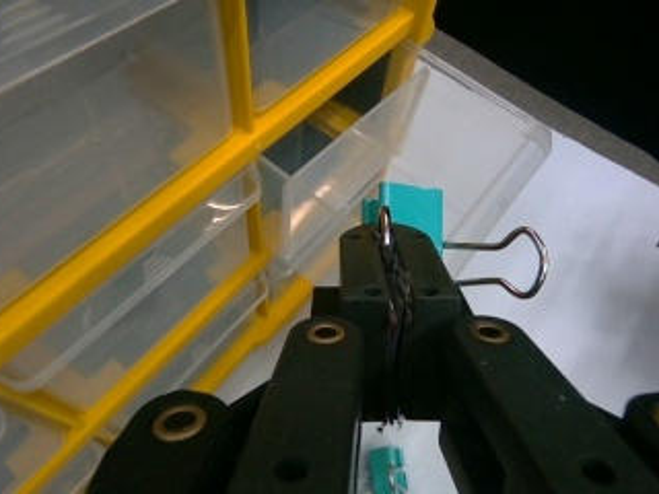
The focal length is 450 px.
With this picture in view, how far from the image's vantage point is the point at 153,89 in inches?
5.18

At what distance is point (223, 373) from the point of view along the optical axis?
0.32 metres

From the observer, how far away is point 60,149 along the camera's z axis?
0.388 feet

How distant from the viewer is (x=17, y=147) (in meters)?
0.11

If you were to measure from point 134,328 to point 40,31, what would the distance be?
0.14 metres

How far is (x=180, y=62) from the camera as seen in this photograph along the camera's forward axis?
0.441 ft

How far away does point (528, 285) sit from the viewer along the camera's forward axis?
0.40m

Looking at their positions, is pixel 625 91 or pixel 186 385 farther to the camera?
pixel 625 91

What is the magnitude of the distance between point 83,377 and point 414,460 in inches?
9.23

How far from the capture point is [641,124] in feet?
4.04

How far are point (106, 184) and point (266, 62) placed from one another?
0.07 m

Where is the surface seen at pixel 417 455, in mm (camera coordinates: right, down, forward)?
(64, 152, 323)

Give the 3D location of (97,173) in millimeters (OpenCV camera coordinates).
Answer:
(-68, -22, 133)

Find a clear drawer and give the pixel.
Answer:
(357, 169)

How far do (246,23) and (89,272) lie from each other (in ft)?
0.31

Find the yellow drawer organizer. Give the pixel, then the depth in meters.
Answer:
(237,93), 0.162 meters

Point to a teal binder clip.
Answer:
[417, 206]

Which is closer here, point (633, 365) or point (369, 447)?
point (369, 447)

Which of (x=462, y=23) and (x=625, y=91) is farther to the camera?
(x=462, y=23)

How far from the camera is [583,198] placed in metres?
0.46
